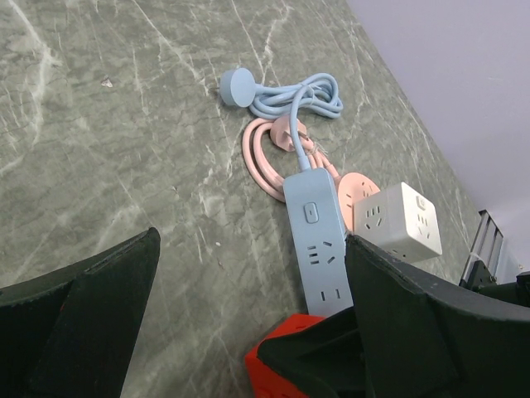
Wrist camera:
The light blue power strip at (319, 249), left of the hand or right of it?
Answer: right
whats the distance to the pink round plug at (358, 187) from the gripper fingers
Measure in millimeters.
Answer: 250mm
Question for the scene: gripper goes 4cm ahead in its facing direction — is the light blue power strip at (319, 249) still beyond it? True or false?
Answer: true
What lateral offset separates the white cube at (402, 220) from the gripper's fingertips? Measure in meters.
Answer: right 0.129m
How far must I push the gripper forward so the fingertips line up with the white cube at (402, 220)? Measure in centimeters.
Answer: 9.2cm
